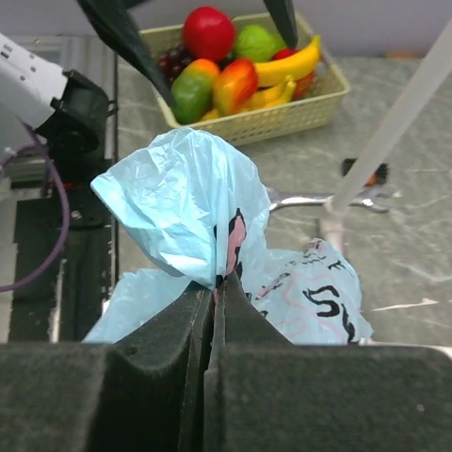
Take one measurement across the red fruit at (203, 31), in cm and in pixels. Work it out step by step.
True size ≈ 7.9 cm
Edge pixels: (184, 22), (232, 46)
Size in the image = √((232 − 184)² + (46 − 22)²) = 54 px
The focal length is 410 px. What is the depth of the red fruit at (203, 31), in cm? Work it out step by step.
Distance = focal length × true size / size in the image = 410 × 7.9 / 54 = 60.0 cm
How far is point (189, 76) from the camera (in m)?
0.580
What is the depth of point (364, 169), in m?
0.485
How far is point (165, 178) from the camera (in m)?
0.124
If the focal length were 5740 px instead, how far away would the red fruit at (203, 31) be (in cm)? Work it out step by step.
Distance = focal length × true size / size in the image = 5740 × 7.9 / 54 = 839.7 cm
